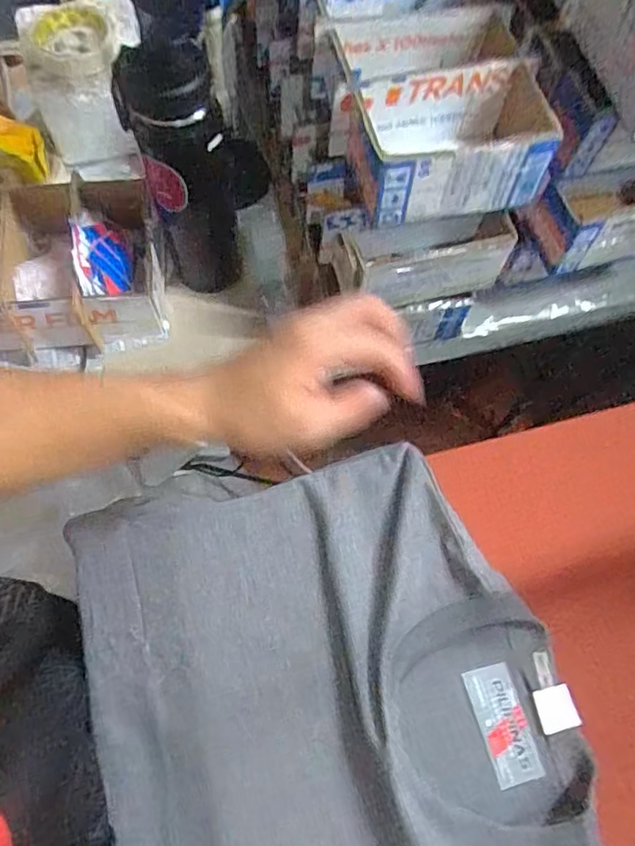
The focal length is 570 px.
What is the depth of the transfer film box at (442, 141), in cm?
49.2
